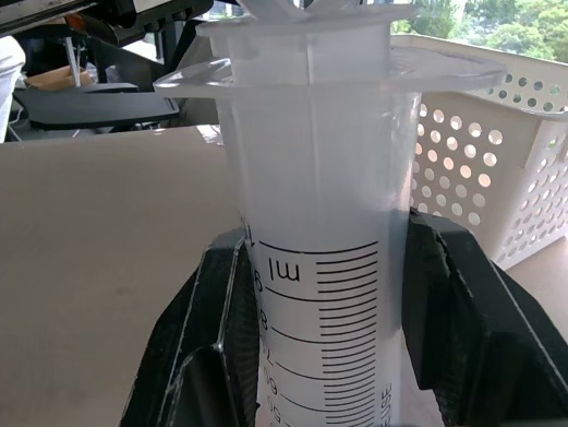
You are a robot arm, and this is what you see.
> What distance separates the syringe at (321,274) from the camera (inches)? Number only.
3.1
> what is distance of pixel (539,203) to the camera
[inches] Number only.
10.6
> Okay, how far behind pixel (325,403) does pixel (68,348) sit (inches)? Number only.
5.7
> Looking at this photo, what's the depth of pixel (388,114) (inches)? Number only.
2.8
> Based on this photo, what's the distance between pixel (388,114) and pixel (377,86) (inches)? Number only.
0.2
